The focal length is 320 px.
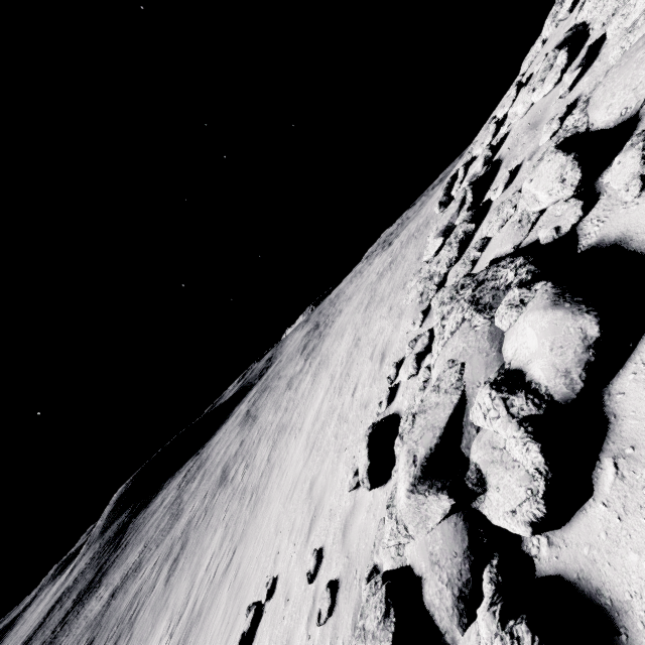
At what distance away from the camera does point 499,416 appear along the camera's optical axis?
7.87 feet

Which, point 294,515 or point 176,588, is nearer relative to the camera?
point 294,515

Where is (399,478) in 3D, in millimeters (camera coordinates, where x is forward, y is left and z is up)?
(3174, -759, -1532)

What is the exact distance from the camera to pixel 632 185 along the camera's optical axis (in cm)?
242

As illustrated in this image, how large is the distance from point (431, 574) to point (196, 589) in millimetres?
23314

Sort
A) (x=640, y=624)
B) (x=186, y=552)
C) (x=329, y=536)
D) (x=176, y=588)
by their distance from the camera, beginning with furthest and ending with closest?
1. (x=186, y=552)
2. (x=176, y=588)
3. (x=329, y=536)
4. (x=640, y=624)

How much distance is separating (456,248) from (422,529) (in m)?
5.34

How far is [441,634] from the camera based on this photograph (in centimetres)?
213

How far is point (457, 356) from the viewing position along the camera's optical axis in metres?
3.40

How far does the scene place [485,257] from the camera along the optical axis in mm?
5137

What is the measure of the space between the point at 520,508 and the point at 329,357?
2166 centimetres

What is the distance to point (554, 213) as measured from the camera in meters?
3.70

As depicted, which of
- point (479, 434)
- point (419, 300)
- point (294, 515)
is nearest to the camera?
point (479, 434)

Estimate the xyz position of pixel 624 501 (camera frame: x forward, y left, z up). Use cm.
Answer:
(164, -153, -91)

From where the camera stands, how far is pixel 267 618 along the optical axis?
7.23 meters

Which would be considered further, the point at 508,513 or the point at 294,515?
the point at 294,515

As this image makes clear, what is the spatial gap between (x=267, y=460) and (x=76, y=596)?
200 ft

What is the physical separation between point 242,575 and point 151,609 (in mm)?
21093

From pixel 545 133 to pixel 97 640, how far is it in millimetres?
50699

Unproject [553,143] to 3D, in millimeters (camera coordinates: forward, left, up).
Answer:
(3941, -2827, 2186)

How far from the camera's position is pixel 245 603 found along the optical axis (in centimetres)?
991

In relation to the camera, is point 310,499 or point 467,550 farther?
point 310,499

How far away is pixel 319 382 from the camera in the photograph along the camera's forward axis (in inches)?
800
